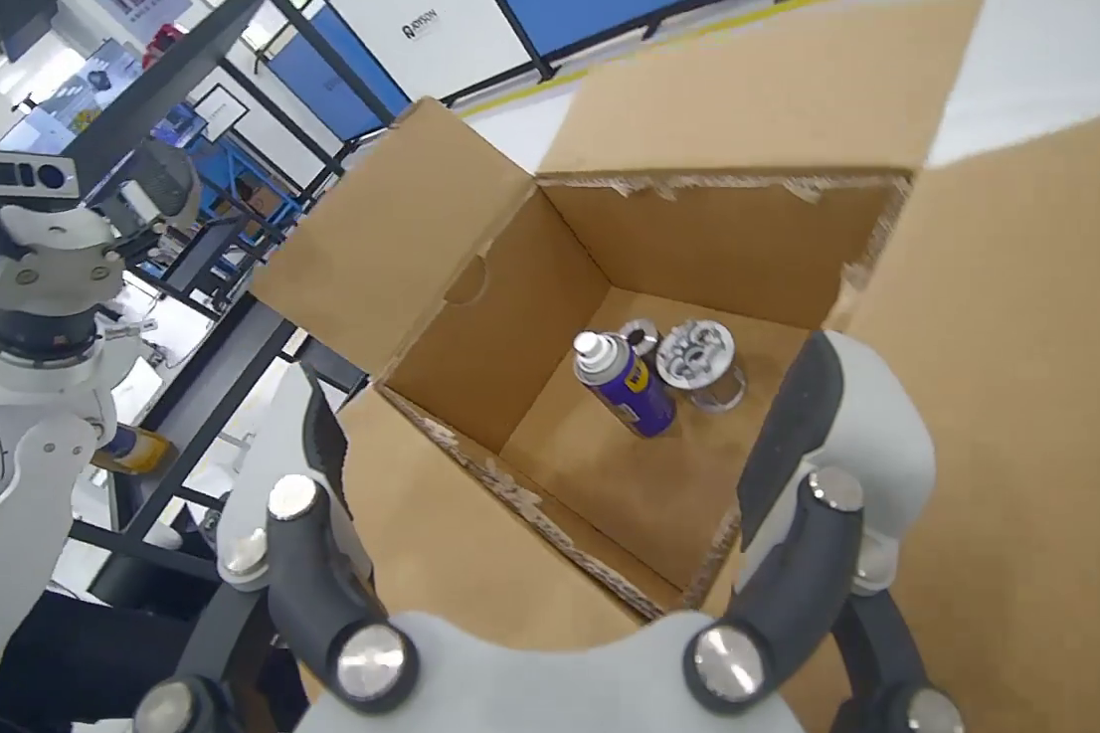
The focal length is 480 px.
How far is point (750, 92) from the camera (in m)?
0.311
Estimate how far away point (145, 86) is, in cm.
59.6
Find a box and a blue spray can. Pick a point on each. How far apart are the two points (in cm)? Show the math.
Box: pixel (474, 269), depth ~ 42.3 cm
Blue spray can: pixel (608, 367), depth ~ 33.5 cm
Offset in the image plane ~ 13.4 cm
Depth offset = 42.3 - 33.5 = 8.8 cm
Total distance = sqrt(offset in the image plane**2 + depth offset**2) = sqrt(13.4**2 + 8.8**2) = 16.0 cm
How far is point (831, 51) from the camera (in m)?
0.283
